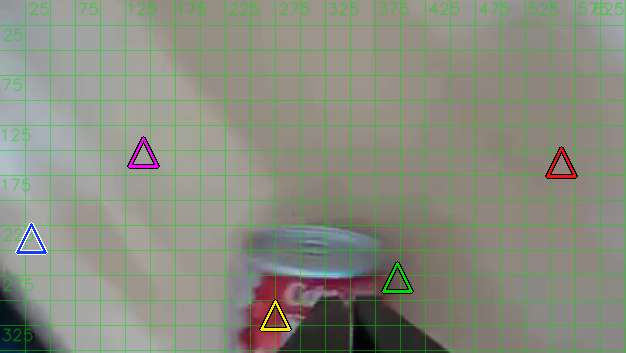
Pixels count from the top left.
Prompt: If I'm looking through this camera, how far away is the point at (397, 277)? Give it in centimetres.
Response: ~25.5 centimeters.

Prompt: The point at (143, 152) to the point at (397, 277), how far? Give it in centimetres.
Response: ~13.7 centimeters.

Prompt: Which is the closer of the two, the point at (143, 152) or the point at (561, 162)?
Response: The point at (561, 162).

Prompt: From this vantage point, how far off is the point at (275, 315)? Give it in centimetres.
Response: ~21.8 centimeters.

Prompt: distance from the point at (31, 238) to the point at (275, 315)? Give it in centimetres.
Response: ~18.6 centimeters.

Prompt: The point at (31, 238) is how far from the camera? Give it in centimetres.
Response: ~33.0 centimeters.

